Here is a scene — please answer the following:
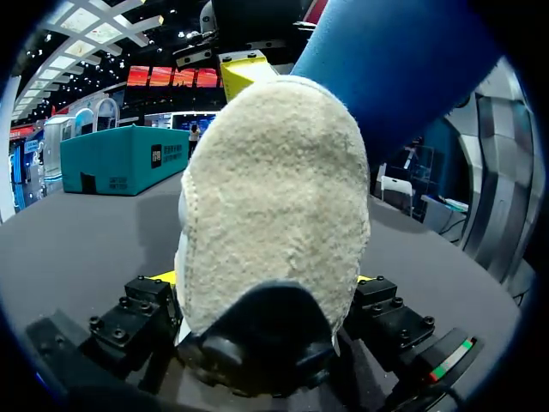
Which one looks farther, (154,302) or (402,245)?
(402,245)

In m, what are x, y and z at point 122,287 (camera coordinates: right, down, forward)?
(-0.117, 0.065, 0.098)

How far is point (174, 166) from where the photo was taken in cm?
49.2

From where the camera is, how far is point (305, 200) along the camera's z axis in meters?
0.049

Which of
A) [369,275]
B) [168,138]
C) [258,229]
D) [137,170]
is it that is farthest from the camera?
[168,138]

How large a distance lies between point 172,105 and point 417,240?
593.2 centimetres

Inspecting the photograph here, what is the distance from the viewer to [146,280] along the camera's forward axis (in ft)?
0.214

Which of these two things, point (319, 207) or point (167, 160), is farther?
point (167, 160)

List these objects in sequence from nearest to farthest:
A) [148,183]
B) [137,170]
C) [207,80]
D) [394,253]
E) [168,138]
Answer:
[394,253]
[137,170]
[148,183]
[168,138]
[207,80]

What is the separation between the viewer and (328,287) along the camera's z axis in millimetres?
49

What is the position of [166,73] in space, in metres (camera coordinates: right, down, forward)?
(-3.110, -4.035, 3.780)

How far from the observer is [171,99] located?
417.2cm

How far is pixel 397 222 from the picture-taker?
11.42 inches

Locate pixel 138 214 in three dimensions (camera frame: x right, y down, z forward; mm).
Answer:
(-197, 13, 224)

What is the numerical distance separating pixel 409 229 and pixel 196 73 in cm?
607.4

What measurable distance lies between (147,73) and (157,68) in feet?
1.222

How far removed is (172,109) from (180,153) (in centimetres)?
530.6

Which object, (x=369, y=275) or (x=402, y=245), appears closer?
(x=369, y=275)

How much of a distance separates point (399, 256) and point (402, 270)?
0.113ft

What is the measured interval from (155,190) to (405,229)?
50.2 centimetres

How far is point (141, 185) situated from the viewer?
314 mm

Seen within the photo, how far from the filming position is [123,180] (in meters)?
0.274

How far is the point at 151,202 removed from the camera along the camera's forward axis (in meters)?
0.270
